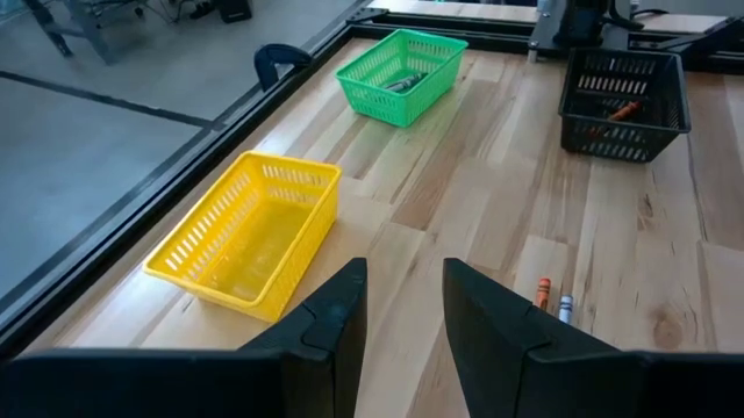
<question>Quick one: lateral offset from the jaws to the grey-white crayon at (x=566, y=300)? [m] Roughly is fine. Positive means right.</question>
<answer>0.14</answer>
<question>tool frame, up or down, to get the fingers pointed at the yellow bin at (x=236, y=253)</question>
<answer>down</answer>
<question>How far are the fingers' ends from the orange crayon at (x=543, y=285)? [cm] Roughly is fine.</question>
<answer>24</answer>
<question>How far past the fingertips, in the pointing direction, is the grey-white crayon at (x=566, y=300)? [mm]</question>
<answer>154</answer>
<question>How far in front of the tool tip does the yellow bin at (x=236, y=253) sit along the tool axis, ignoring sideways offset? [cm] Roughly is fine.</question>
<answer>23</answer>
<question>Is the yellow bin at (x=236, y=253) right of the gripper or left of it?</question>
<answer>left</answer>
